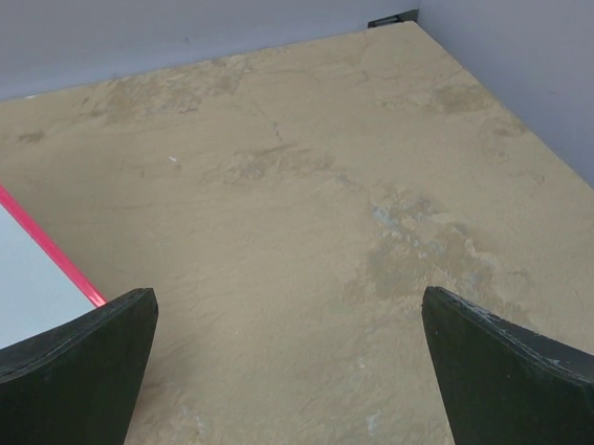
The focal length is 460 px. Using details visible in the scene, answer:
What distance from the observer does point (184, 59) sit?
493 millimetres

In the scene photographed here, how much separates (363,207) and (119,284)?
171 millimetres

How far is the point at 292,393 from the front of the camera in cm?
23.9

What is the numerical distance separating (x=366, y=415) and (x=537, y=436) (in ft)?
0.541

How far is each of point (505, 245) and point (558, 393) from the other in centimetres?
24.5

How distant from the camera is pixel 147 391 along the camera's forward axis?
24.2cm

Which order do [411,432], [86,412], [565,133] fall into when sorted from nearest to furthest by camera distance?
[86,412], [411,432], [565,133]

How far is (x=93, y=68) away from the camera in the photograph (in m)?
0.468

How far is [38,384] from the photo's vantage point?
0.263 feet

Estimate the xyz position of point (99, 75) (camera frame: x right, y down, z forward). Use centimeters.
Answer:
(-20.8, -15.4, 47.2)

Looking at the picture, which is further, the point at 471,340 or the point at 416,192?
the point at 416,192

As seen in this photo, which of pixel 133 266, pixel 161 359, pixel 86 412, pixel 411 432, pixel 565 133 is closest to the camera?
pixel 86 412

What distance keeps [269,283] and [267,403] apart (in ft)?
0.244

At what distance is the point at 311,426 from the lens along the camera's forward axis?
22.8 cm

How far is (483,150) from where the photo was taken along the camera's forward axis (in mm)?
360

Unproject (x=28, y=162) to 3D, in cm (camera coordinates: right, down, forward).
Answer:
(-22.0, -4.9, 36.9)

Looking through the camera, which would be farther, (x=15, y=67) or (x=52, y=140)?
(x=15, y=67)

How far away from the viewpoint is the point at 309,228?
312 millimetres

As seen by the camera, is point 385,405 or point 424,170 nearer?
point 385,405

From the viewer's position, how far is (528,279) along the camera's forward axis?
279 mm

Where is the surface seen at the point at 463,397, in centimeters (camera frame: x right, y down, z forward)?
(4.1, 4.3, 11.2)

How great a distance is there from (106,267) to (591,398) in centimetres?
28.7

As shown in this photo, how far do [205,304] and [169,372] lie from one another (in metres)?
0.045
